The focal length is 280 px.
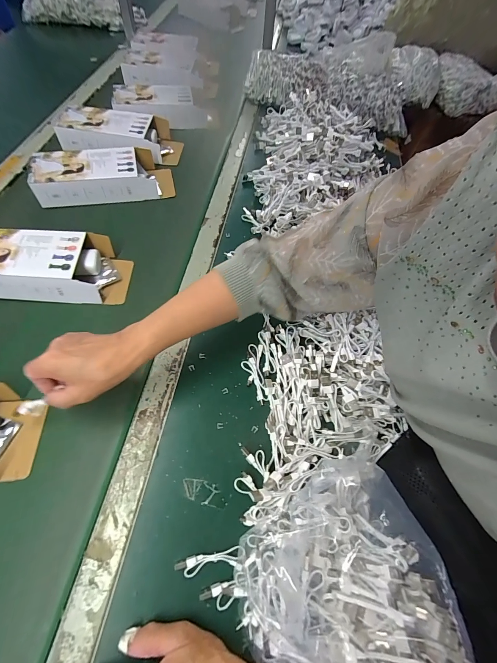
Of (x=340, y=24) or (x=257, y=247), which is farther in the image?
(x=340, y=24)

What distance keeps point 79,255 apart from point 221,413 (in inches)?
13.12

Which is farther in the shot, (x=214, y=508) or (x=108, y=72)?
(x=108, y=72)

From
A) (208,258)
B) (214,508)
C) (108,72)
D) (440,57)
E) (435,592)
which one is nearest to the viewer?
(435,592)

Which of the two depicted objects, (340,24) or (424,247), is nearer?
(424,247)

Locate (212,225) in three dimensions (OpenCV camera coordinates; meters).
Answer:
(-0.071, -0.209, 0.560)

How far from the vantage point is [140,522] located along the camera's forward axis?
0.320 meters

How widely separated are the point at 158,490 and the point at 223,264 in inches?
11.07

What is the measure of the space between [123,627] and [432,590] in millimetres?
295

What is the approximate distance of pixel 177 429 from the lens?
371 mm

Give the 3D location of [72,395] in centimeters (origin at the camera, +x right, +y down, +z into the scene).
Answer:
(-18.9, 6.9, 30.5)

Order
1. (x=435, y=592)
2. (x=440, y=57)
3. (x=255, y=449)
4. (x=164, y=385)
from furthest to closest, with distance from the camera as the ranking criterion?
(x=440, y=57) > (x=164, y=385) > (x=255, y=449) > (x=435, y=592)

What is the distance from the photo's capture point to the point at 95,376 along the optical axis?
299 mm

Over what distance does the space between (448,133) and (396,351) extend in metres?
1.067

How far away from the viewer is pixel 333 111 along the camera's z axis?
22.22 inches

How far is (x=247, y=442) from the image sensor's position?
1.219 ft

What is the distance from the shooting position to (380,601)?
0.254 meters

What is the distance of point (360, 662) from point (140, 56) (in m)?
1.206

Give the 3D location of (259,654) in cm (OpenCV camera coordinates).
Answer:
(1.1, 30.4, 26.7)

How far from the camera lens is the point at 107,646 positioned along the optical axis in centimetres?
27.1

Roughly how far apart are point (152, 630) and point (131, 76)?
1098 mm

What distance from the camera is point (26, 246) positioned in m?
0.439

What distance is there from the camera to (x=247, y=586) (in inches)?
11.43
